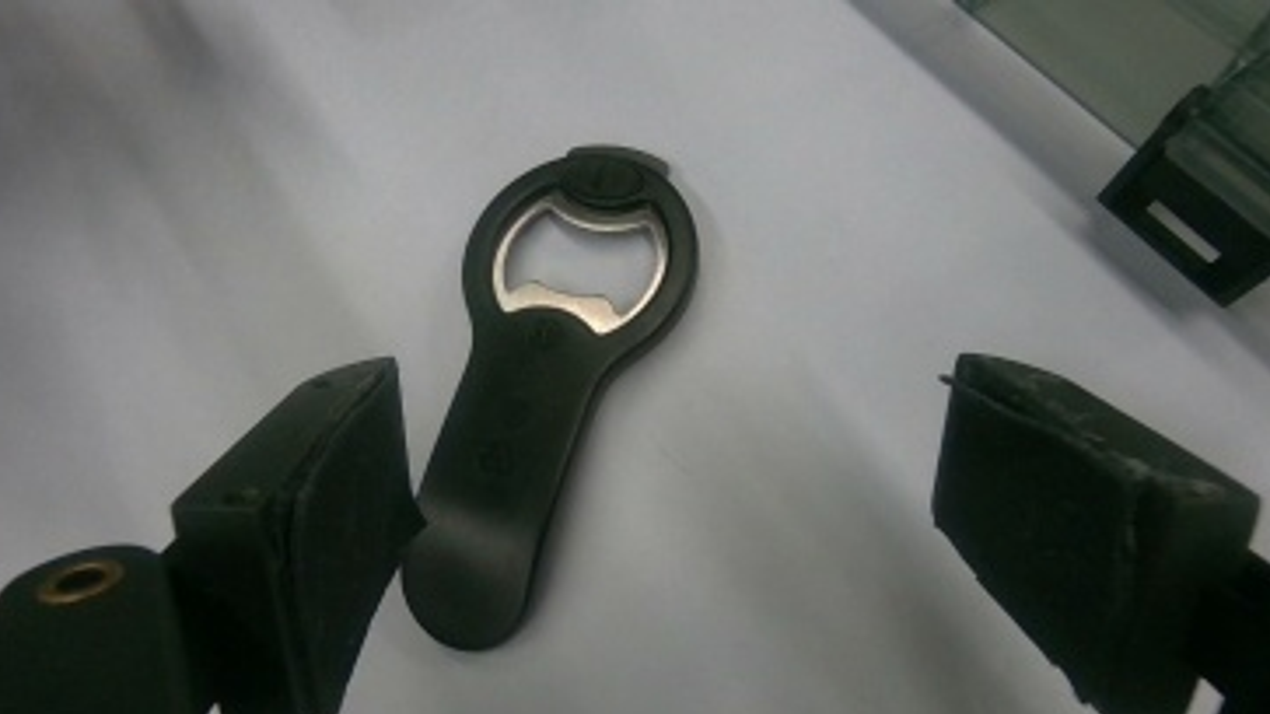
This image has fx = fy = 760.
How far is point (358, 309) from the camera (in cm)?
16.3
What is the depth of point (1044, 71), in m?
0.140
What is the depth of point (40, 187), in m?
0.193
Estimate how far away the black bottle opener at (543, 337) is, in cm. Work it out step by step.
Physical span ≈ 9.5 cm
Endpoints: (406, 599), (638, 156)
Span in the image = √((638 - 406)² + (599 - 156)²) = 500 px
Depth = focal length × physical span / span in the image = 760 × 9.5 / 500 = 14.4 cm
